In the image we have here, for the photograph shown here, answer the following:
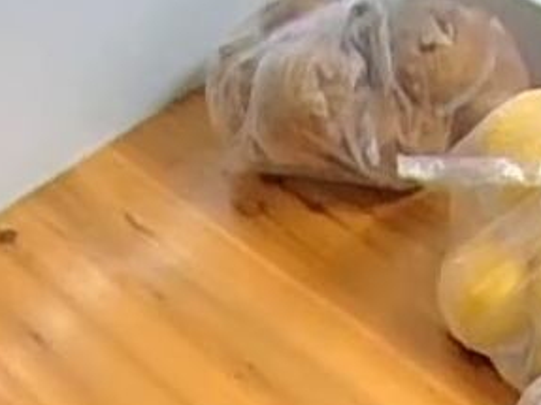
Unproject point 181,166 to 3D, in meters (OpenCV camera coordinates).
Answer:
(-0.076, -0.031, 1.075)

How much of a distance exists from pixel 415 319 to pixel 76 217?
0.997 ft

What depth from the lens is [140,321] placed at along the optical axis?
95.8cm

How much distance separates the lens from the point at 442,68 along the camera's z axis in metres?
0.93

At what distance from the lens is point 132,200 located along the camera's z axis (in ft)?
3.44

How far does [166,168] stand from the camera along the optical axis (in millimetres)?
1079

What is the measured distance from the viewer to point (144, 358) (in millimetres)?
918

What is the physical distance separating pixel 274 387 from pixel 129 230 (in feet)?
0.71

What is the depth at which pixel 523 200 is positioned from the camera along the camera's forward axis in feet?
2.64

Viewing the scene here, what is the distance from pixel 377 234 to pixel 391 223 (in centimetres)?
1.4

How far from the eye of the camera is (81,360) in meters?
0.94

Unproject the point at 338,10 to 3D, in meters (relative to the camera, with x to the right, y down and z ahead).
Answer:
(0.053, -0.149, 0.955)

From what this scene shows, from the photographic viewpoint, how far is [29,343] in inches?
37.28

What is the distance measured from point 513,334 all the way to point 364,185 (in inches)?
9.05

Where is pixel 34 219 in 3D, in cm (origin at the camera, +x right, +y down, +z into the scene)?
(-19.4, 1.5, 103.5)

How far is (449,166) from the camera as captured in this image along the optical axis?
81.9 cm

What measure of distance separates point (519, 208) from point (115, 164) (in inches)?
15.88

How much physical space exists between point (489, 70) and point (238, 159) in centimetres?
22.1
